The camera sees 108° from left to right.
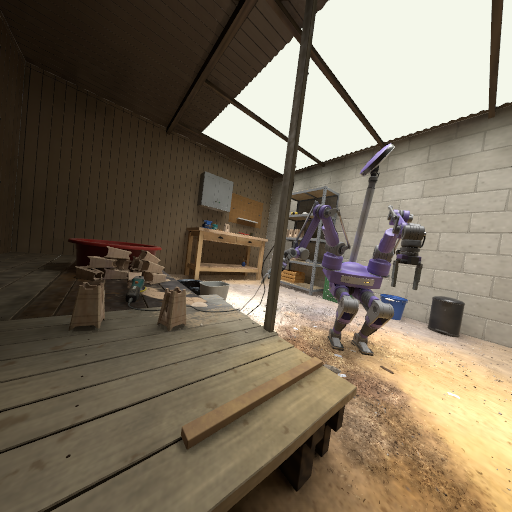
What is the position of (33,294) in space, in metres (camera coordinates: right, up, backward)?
(-1.208, -0.209, -1.005)

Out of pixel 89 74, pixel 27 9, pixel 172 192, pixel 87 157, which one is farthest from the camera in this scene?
pixel 172 192

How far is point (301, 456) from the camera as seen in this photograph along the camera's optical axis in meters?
0.502

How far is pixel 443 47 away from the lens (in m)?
1.472

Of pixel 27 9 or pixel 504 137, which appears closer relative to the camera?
pixel 27 9

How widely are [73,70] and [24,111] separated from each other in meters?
0.744

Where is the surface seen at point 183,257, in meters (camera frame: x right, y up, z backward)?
(-1.358, -0.028, -3.469)

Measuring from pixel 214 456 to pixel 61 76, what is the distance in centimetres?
397.1

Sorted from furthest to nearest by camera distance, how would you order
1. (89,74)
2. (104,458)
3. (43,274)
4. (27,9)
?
(89,74), (27,9), (43,274), (104,458)

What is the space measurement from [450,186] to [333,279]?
214.5cm

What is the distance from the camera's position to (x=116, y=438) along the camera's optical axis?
35.8cm

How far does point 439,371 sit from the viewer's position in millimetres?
1218

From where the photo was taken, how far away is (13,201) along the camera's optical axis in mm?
2161

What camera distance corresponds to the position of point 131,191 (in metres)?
2.871

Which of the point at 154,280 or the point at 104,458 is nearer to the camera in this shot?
the point at 104,458

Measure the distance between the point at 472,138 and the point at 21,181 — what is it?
5.267 m

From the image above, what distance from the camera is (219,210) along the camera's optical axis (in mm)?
3707

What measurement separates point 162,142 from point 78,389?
11.753 ft

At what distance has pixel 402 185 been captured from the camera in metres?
2.578

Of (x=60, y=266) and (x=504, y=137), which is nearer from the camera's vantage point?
(x=60, y=266)

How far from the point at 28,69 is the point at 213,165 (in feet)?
7.774

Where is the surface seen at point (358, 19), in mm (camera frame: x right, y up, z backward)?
(757, 1747, -1368)

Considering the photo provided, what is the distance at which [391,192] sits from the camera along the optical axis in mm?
2673
